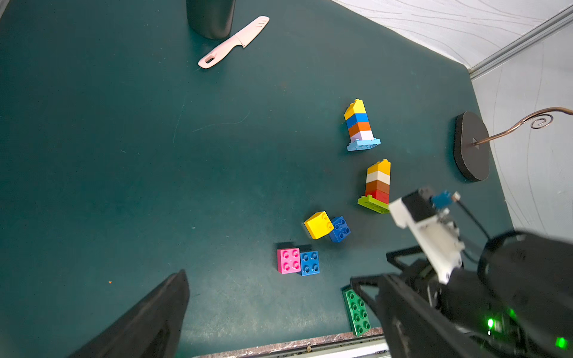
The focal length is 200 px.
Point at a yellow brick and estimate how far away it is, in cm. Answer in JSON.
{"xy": [319, 224], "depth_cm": 32.6}
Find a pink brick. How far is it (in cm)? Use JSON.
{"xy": [287, 255], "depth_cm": 30.5}
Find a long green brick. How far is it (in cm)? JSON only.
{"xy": [355, 303], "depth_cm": 33.1}
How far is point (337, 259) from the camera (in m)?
0.349
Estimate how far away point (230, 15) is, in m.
0.342
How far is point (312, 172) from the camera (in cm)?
37.4
